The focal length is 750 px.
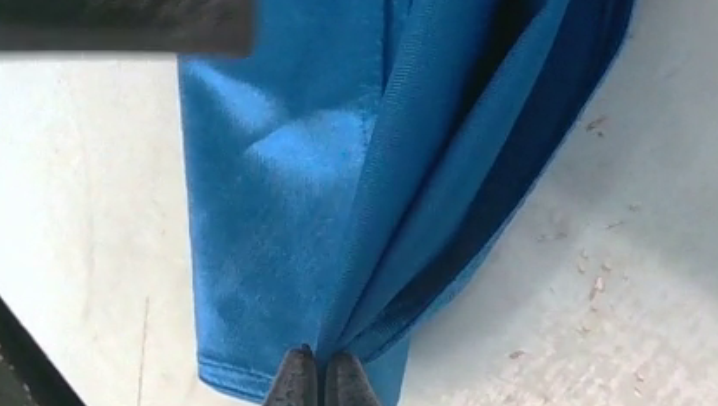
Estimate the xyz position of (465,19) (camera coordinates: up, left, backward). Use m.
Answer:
(0.044, -0.026, -0.191)

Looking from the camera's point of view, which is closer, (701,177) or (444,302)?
(701,177)

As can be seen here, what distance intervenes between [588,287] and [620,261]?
0.033 ft

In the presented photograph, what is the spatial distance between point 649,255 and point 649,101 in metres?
0.035

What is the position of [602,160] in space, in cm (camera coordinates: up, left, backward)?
(1.0, -5.8, -18.2)

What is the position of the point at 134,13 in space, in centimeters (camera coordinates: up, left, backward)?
(2.8, 3.3, -11.2)

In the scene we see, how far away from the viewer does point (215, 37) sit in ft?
0.389

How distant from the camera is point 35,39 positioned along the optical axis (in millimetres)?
107

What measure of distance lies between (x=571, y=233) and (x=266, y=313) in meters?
0.095

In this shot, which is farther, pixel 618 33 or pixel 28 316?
pixel 28 316

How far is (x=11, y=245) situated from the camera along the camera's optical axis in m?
0.341

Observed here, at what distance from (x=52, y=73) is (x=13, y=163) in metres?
0.053

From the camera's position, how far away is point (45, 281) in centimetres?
32.8

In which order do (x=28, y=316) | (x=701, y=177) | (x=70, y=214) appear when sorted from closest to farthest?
(x=701, y=177)
(x=70, y=214)
(x=28, y=316)

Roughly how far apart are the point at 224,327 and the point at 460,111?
4.01 inches

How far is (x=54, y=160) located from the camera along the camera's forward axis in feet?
1.029

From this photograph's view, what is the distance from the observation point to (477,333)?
205 mm

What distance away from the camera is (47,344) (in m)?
0.334

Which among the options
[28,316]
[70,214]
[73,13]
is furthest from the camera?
[28,316]

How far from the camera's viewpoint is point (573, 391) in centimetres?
19.0

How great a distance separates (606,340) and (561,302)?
0.014 metres

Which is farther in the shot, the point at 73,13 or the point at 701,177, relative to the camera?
the point at 701,177

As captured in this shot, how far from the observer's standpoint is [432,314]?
20.8cm
